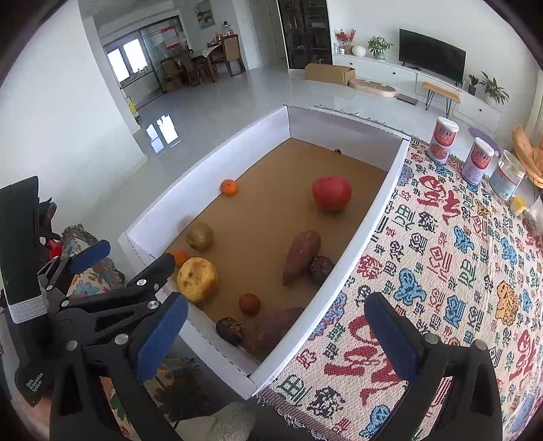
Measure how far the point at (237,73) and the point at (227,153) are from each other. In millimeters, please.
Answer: Approximately 4081 mm.
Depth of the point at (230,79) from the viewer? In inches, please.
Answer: Approximately 113.2 in.
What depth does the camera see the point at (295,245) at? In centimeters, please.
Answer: Approximately 28.2 cm.
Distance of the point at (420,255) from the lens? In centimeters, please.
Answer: Approximately 27.6 cm.
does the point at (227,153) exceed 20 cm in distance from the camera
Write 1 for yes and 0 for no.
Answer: 1
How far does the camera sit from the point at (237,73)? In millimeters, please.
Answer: Approximately 3123 mm.
